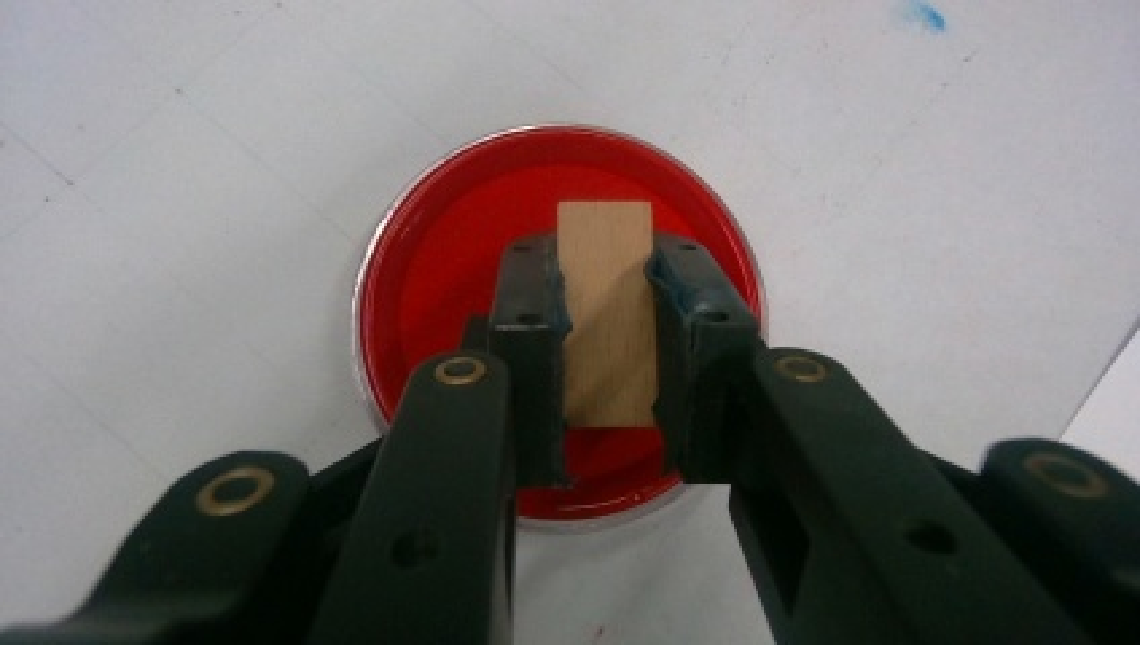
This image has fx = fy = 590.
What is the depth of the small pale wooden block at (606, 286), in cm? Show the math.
True size ≈ 3.8 cm
Edge pixels: (604, 201), (610, 424)
Size in the image = √((610 − 604)² + (424 − 201)²) = 223 px
Depth = focal length × true size ÷ size in the image = 590 × 3.8 ÷ 223 = 10.1 cm
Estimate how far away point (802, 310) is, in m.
0.128
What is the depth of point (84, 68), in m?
0.129
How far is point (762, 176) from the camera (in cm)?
13.3
